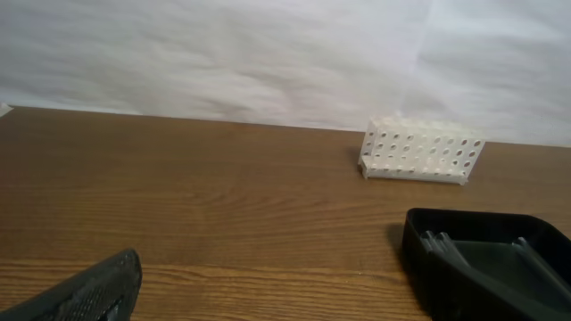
Question: Can you tell me whether the spot at pixel <50, 156> or the spot at pixel <362, 291> is closer to the camera?
Answer: The spot at pixel <362, 291>.

Question: In this image, which is closer: the spot at pixel <64, 236> or the spot at pixel <104, 133>?
Answer: The spot at pixel <64, 236>.

Question: Please report the distance between the lens and the spot at pixel <508, 99>. Roughly is fine. Say it as you would aloud.
Answer: Twenty-four inches.

Question: Depth estimate for the spot at pixel <224, 169>, please. Roughly is fine. Say it as you would aloud.
Answer: Eighteen inches.

Question: Compute the depth of the spot at pixel <16, 231> in camera coordinates. Roughly is fine. Say it as you would aloud.
Answer: Twelve inches.

